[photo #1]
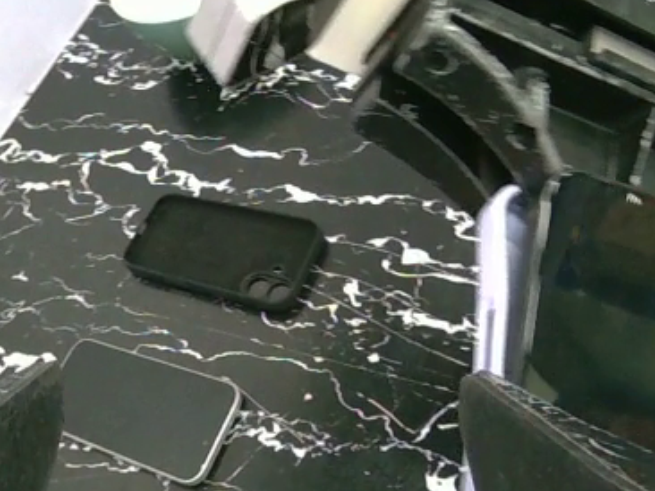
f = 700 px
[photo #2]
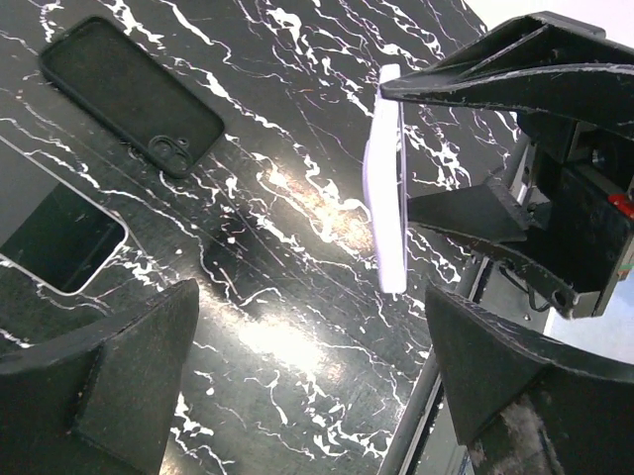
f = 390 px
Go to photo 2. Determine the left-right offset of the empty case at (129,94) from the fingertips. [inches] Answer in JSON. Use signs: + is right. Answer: {"right_in": -6.7}
